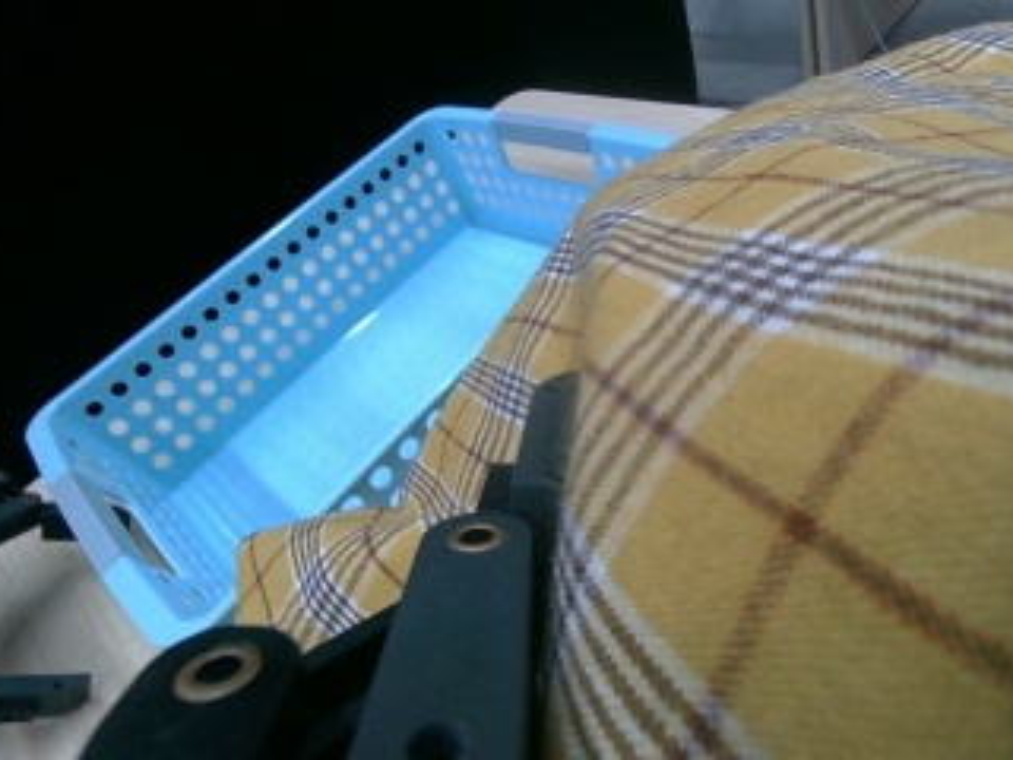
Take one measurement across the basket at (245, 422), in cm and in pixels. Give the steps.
Real size ~ 30.7 cm
Opposite edges: (89, 557), (638, 129)
Size in the image = sqrt((638 - 89)**2 + (557 - 129)**2) = 696 px
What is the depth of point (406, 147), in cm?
44.4
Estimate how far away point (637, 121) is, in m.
0.509
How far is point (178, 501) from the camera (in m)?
0.389
